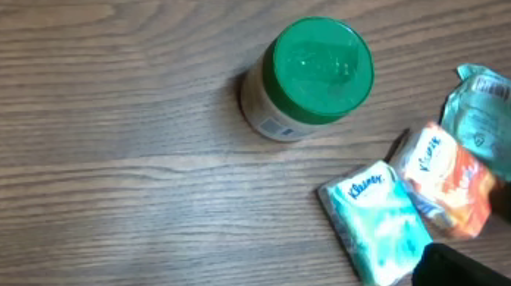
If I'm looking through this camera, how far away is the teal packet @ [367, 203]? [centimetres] 32.8
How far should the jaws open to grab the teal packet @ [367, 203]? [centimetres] 5.5
